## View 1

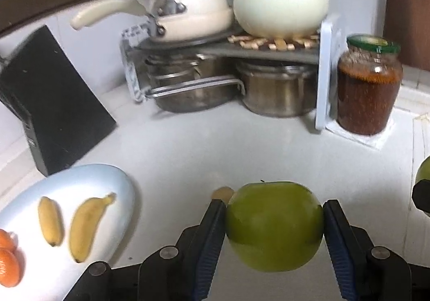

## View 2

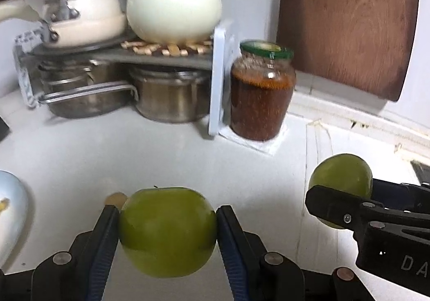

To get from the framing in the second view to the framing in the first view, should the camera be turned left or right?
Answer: Left
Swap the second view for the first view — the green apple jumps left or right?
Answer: Right
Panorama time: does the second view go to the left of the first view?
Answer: No
